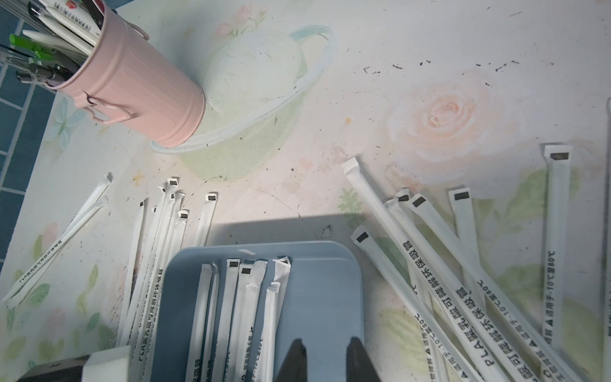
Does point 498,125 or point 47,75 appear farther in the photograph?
point 47,75

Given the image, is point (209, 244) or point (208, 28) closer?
point (209, 244)

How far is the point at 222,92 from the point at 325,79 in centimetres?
14.5

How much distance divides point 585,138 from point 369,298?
0.648 ft

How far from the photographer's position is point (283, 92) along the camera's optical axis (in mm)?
299

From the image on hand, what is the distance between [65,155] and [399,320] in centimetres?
58.0

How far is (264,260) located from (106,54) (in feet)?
0.76

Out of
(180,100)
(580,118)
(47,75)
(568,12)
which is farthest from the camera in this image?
(180,100)

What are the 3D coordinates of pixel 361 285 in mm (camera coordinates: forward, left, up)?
(199, -47, -75)

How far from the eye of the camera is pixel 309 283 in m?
0.22

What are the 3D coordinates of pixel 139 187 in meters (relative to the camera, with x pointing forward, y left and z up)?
(0.354, 0.229, 0.003)

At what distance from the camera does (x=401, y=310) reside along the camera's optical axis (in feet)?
0.61

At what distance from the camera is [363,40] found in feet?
0.91

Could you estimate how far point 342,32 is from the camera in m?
0.29

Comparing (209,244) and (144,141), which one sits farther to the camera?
(144,141)

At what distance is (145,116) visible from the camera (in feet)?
0.97

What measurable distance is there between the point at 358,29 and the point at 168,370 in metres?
0.38

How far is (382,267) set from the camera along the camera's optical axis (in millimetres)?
192

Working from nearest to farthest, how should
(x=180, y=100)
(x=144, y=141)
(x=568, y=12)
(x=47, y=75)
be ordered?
1. (x=568, y=12)
2. (x=47, y=75)
3. (x=180, y=100)
4. (x=144, y=141)

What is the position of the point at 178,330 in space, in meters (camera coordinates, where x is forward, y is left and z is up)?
(0.236, 0.123, -0.127)

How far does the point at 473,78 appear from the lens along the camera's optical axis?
8.57 inches

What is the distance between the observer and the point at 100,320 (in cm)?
31.3

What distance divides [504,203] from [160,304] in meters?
0.31
